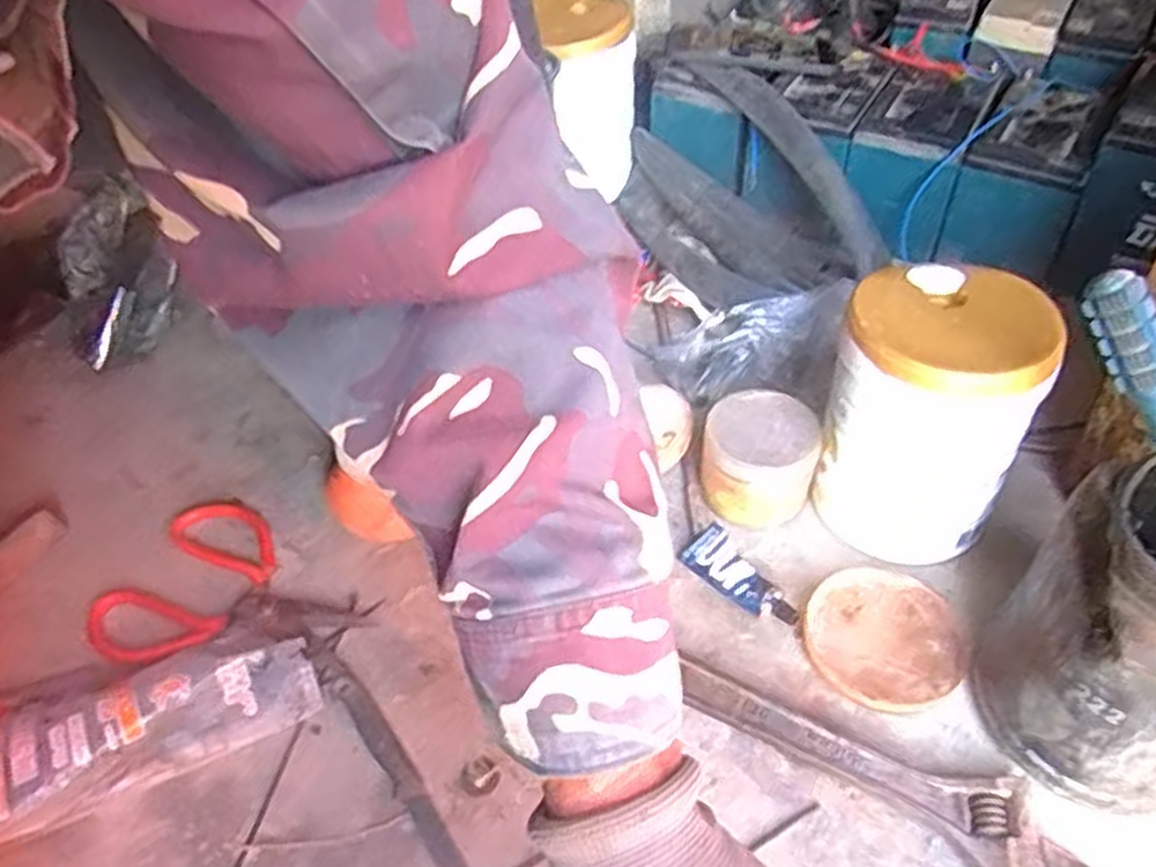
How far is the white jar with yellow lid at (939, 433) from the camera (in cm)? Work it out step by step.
Opposite edges: (969, 265), (907, 566)
Real span ≈ 20.9 cm
Apparent span = √((969 − 907)² + (566 − 265)²) = 307 px
Focal length ≈ 870 px
Distance = focal length × real span ÷ apparent span = 870 × 20.9 ÷ 307 = 59.2 cm
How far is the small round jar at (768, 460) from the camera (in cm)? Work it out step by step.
Opposite edges: (760, 390), (760, 530)
Real span ≈ 10.3 cm
Apparent span = 530 − 390 = 140 px
Distance = focal length × real span ÷ apparent span = 870 × 10.3 ÷ 140 = 64.0 cm
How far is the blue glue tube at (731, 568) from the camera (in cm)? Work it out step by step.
Opposite edges: (693, 535), (794, 625)
Real span ≈ 9.4 cm
Apparent span = √((794 − 693)² + (625 − 535)²) = 135 px
Distance = focal length × real span ÷ apparent span = 870 × 9.4 ÷ 135 = 60.6 cm
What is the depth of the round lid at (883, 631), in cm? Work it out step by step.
Opposite edges: (802, 639), (964, 639)
Real span ≈ 10.6 cm
Apparent span = 964 − 802 = 162 px
Distance = focal length × real span ÷ apparent span = 870 × 10.6 ÷ 162 = 56.9 cm
